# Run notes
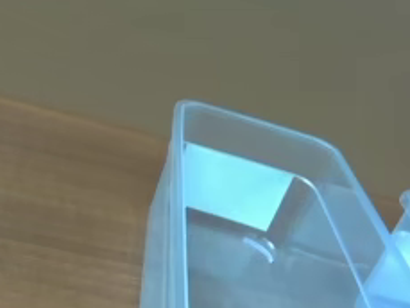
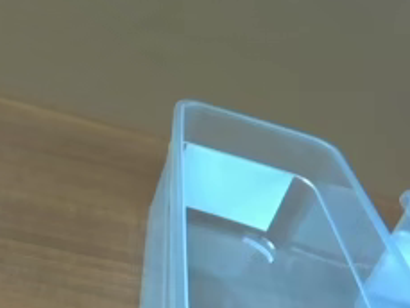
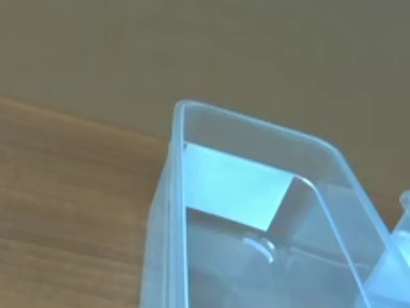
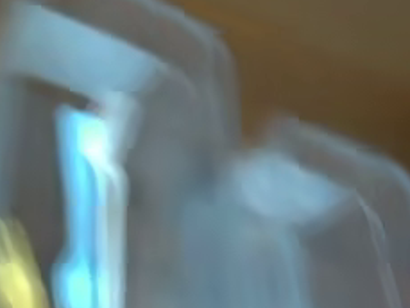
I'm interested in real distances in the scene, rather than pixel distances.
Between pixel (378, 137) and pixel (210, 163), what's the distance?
0.307m

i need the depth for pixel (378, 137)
0.638m

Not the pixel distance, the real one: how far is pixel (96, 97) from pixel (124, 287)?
0.129m

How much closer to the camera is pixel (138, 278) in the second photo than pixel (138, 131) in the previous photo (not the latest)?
0.226m

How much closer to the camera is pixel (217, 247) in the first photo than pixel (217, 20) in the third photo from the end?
0.113m

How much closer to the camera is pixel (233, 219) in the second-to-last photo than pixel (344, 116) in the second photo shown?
0.152m

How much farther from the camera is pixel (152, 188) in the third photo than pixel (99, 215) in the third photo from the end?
0.070m

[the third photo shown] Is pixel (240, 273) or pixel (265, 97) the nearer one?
Pixel (240, 273)

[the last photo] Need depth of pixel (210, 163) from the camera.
0.381m

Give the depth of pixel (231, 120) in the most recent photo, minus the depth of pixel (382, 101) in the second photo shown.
-0.154m

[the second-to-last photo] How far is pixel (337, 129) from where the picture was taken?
0.664m

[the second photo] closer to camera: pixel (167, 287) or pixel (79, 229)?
Pixel (167, 287)

